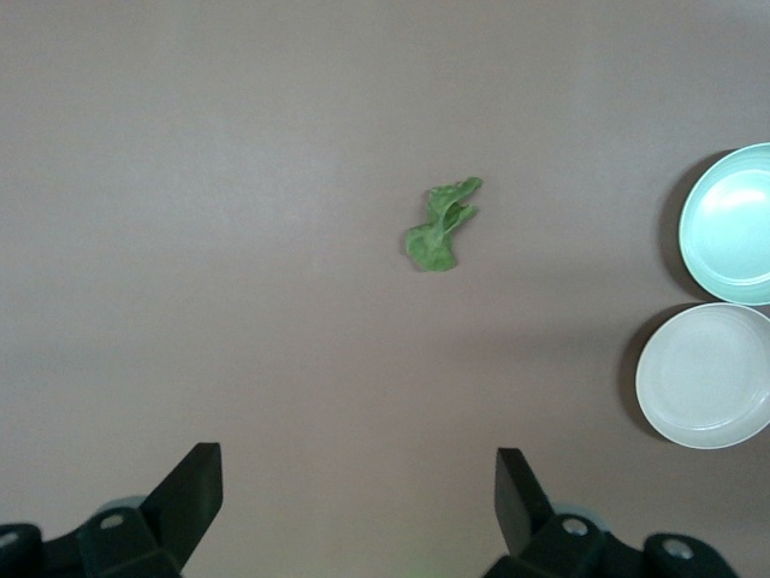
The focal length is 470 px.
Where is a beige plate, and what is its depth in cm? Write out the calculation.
Pixel: (708, 376)
Endpoints: (702, 305), (702, 448)
Size in the image = 448 - 305 = 143 px
Actual size ~ 19.5 cm
Depth = focal length * actual size / size in the image = 470 * 19.5 / 143 = 64.1 cm
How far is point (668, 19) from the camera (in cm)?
56.2
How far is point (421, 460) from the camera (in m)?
0.658
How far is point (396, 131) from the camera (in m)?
0.591
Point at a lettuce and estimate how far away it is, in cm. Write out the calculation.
Pixel: (443, 226)
Endpoints: (423, 268), (457, 183)
Size in the image = sqrt((457 - 423)**2 + (268 - 183)**2) = 92 px
Actual size ~ 11.4 cm
Depth = focal length * actual size / size in the image = 470 * 11.4 / 92 = 58.2 cm
